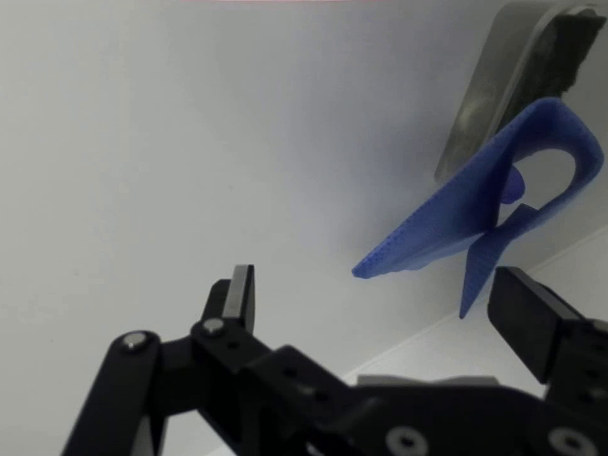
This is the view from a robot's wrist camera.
**Question:** Report the depth value at point (154, 315). [mm]
**Answer:** 384 millimetres.

**Question:** Give me the range from the camera to point (254, 343). [mm]
**Answer:** 109 millimetres.

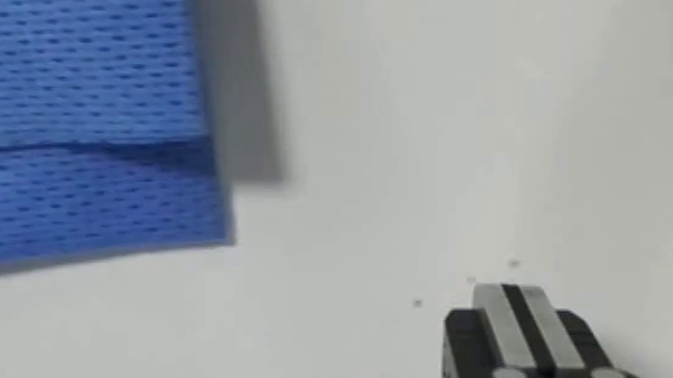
**Question:** Report the depth value at point (625, 207). [mm]
**Answer:** 208 millimetres.

**Question:** Give me the range from the camera to point (576, 301). [mm]
**Answer:** 217 millimetres.

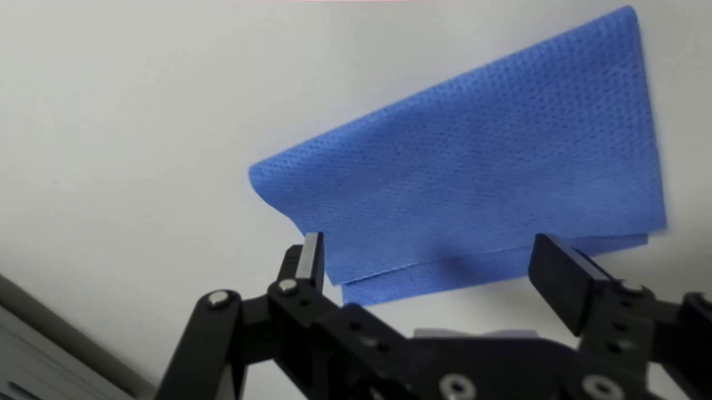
**Question:** Report the depth value at point (187, 201). [mm]
**Answer:** 274 millimetres.

**Question:** Give me the range from the camera to point (396, 218). [mm]
**Answer:** 256 millimetres.

